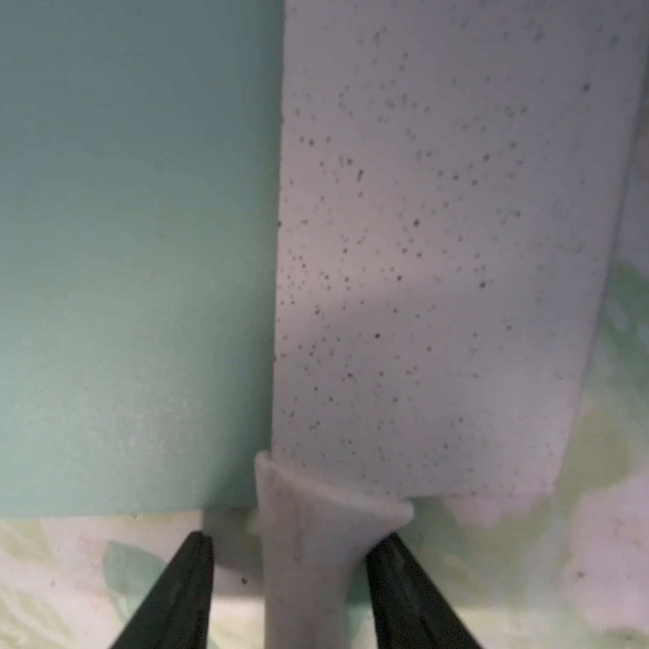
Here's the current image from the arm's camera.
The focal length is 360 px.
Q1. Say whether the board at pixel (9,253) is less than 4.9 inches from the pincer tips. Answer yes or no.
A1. yes

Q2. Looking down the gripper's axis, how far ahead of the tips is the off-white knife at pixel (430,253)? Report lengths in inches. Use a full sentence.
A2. In the gripper's forward direction, the gap from the tips to the off-white knife at pixel (430,253) measures 0.5 inches.

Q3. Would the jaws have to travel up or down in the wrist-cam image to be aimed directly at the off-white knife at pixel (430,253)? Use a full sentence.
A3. From the wrist cam's viewpoint, getting the tool on the off-white knife at pixel (430,253) means going up.

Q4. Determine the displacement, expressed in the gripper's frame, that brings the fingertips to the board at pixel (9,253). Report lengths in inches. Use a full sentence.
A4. The fingertips will meet the board at pixel (9,253) after a gripper-frame move of 2.3 inches left, 2.6 inches up and 0.6 inches forward.

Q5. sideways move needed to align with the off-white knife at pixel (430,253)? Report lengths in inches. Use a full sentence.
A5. To line the gripper up with the off-white knife at pixel (430,253), it needs to move 1.2 inches right.

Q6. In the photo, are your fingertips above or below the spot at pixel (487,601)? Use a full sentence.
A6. In the photo, the fingertips are above the spot at pixel (487,601).

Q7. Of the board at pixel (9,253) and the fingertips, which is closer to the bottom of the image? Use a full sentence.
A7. The fingertips are nearer the bottom of the image than the board at pixel (9,253).

